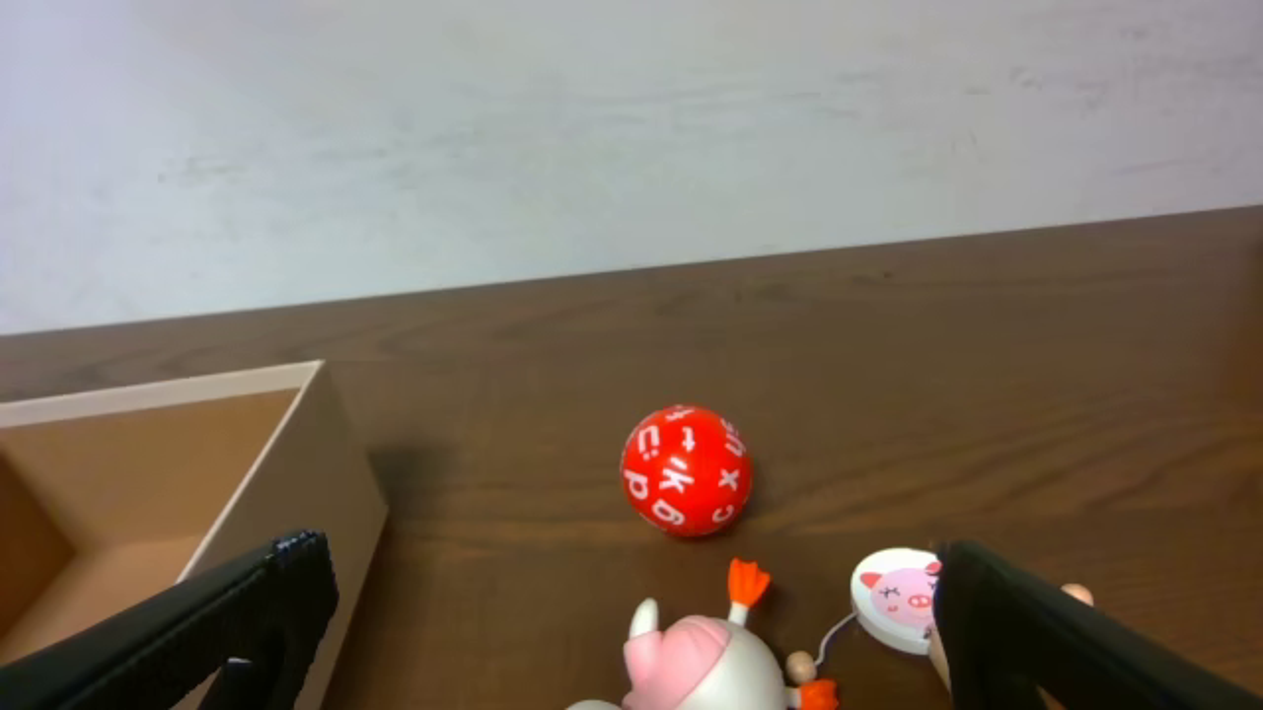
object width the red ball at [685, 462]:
58 mm.
